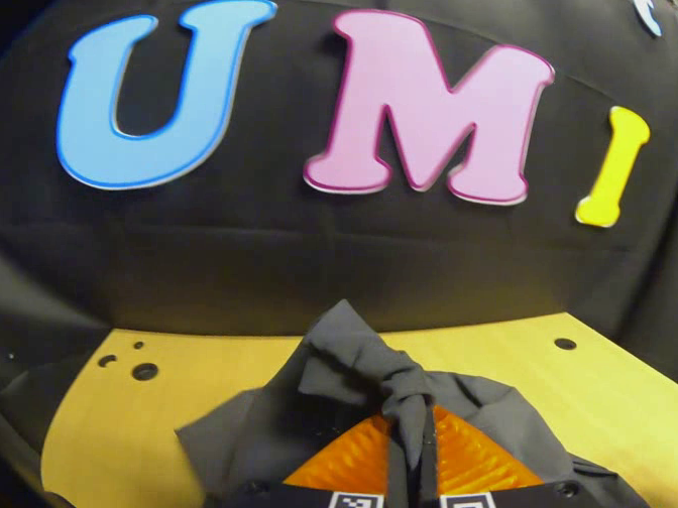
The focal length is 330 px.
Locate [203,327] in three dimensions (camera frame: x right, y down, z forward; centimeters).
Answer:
(-26.8, 15.2, 57.1)

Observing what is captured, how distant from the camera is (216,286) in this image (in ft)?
1.686

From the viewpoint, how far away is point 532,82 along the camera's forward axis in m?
0.364

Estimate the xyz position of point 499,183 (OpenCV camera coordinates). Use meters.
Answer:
(0.245, -0.128, 0.447)

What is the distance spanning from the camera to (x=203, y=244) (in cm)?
46.3

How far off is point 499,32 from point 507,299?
582mm

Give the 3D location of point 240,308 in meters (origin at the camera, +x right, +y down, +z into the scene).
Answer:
(-0.178, 0.107, 0.549)

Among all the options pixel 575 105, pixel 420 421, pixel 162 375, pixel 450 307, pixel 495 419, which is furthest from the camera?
pixel 450 307

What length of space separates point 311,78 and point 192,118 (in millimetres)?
167

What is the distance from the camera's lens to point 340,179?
0.430 metres

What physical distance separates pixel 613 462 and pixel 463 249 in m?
0.474

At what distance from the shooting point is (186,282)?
503 mm

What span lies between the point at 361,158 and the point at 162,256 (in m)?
0.350

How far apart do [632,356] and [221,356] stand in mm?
863

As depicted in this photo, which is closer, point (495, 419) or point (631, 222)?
point (495, 419)

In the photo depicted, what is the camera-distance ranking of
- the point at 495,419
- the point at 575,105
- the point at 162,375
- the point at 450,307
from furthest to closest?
the point at 450,307 > the point at 162,375 > the point at 575,105 > the point at 495,419

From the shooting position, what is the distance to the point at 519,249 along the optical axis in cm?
52.4

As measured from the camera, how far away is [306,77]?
363mm

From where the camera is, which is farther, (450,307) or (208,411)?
(450,307)

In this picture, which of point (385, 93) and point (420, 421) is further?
point (385, 93)

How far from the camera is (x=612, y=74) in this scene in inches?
13.37

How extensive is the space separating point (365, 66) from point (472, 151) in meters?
0.209

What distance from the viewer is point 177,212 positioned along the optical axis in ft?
1.401
